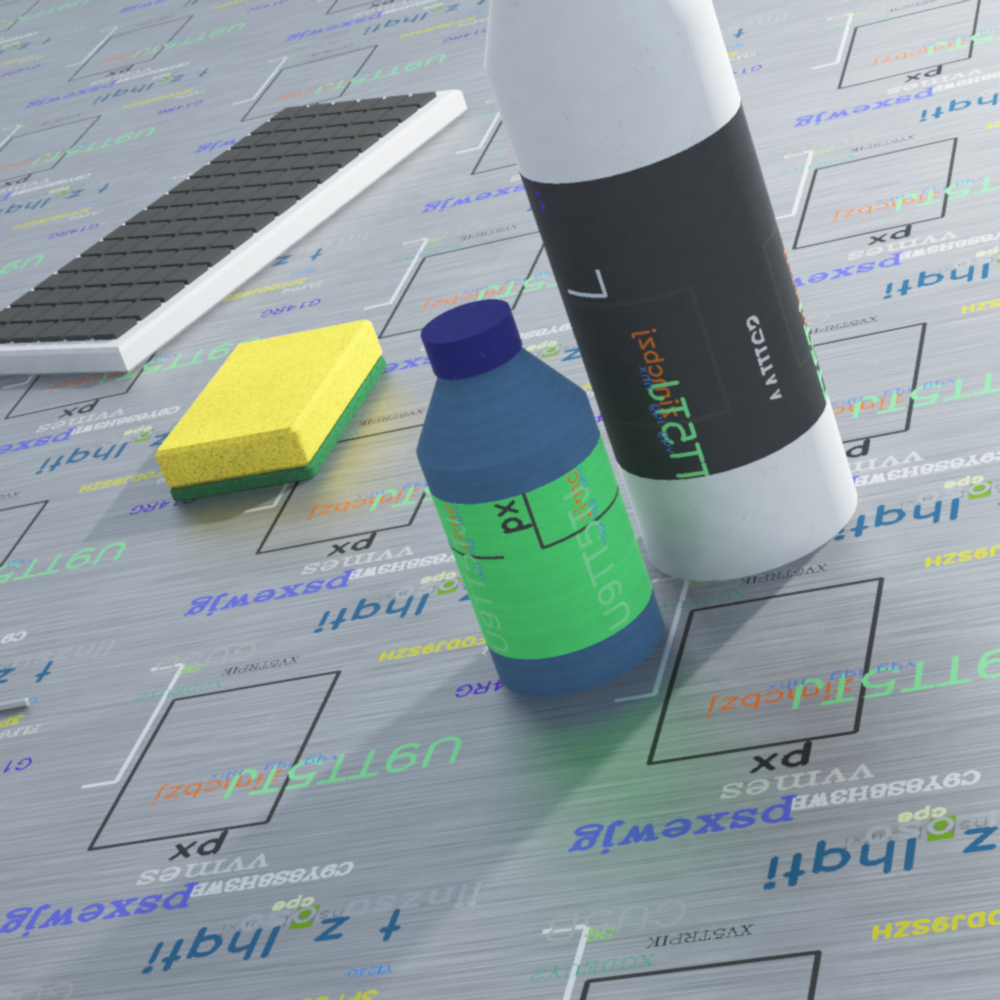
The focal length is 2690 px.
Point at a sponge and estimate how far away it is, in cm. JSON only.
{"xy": [272, 412], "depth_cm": 111.3}
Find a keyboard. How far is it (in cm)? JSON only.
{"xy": [212, 233], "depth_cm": 137.9}
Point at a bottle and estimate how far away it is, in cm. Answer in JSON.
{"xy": [532, 510], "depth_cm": 84.8}
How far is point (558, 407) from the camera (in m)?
0.849
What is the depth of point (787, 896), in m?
0.740
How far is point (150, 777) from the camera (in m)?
0.918
